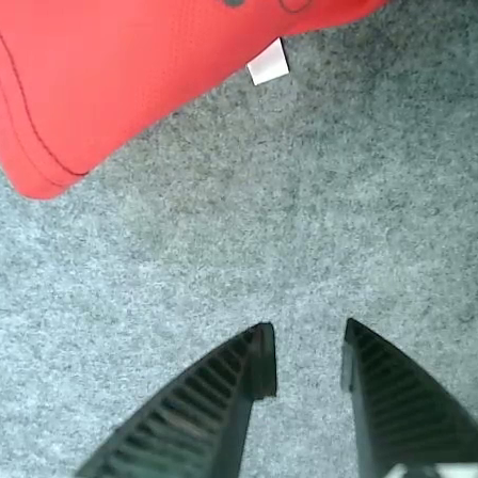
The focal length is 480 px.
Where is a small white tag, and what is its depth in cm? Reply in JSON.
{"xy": [267, 62], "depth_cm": 17.7}
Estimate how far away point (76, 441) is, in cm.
24.4
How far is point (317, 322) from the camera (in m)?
0.221
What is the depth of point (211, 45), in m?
0.131
